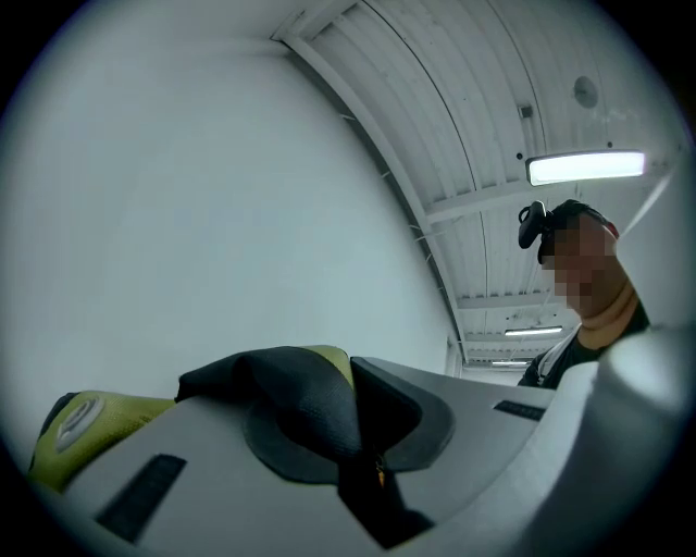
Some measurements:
(1) Identify whichever of point column 454, row 347 and point column 244, row 275 lies farther from the camera. Answer in a sentence.
Solution: Between point column 454, row 347 and point column 244, row 275, the object deeper in the scene is point column 454, row 347.
(2) Need depth of point column 473, row 338 from the camera. Answer in a sentence.
Solution: From the viewpoint of this photo, point column 473, row 338 is 2.89 m away.
(3) What is the Euclidean distance between point column 454, row 347 and point column 446, row 305? Answer in a sentence.
Solution: The straight-line distance between point column 454, row 347 and point column 446, row 305 is 1.15 m.
(4) Need the farther of point column 477, row 270 and point column 475, row 146 from the camera. Answer in a sentence.
Solution: Of point column 477, row 270 and point column 475, row 146, the camera is farther from point column 477, row 270.
(5) i need the depth for point column 446, row 305
Answer in a sentence.
Solution: Point column 446, row 305 is at a depth of 2.14 m.
(6) Camera distance of point column 301, row 319? Answer in a sentence.
Solution: From the lens, point column 301, row 319 is about 0.54 m away.
